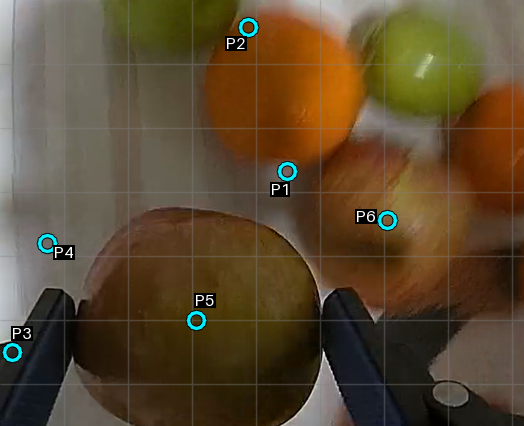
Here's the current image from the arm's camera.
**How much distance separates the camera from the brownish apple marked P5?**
Looks like 0.101 metres.

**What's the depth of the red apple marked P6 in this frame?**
The depth is 0.181 metres.

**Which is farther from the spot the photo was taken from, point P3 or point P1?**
That would be point P1.

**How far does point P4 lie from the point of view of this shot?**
Its depth is about 0.203 metres.

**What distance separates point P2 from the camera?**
That's 0.187 metres.

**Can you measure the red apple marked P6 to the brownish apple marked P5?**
Around 0.102 metres.

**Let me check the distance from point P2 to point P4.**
Close to 0.126 metres.

